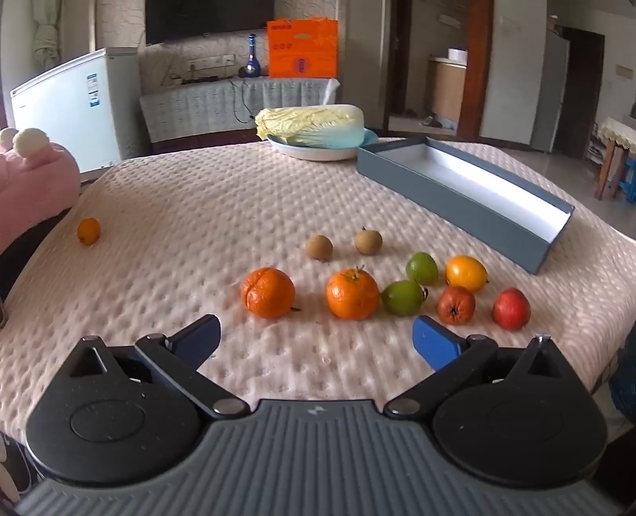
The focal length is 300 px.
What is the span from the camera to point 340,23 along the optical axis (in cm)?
165.3

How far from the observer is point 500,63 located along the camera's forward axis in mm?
1918

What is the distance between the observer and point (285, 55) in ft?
4.767

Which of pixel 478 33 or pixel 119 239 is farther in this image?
pixel 478 33

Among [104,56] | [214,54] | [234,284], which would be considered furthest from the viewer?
[214,54]

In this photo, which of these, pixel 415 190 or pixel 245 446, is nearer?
pixel 245 446

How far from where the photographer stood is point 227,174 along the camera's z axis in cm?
43.8

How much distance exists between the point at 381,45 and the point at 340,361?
2296 millimetres

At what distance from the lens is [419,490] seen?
3.4 cm

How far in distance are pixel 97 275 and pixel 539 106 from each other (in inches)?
141.91

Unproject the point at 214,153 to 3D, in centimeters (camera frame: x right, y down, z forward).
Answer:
(-19.5, -18.3, 52.3)

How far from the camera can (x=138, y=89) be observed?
5.062 ft

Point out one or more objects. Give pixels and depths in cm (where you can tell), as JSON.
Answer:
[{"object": "light blue plate", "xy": [368, 140]}, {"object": "pale quilted table", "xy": [179, 222], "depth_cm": 32.3}, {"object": "pale napa cabbage", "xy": [312, 124], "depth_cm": 47.7}, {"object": "small orange kumquat", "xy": [88, 231], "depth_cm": 27.6}]

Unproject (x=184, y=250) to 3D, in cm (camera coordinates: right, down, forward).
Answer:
(-13.4, 0.1, 28.0)

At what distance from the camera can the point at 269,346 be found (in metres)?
0.195

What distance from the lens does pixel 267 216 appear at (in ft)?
1.105

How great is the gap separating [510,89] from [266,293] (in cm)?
308.4

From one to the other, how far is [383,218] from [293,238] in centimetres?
10.9
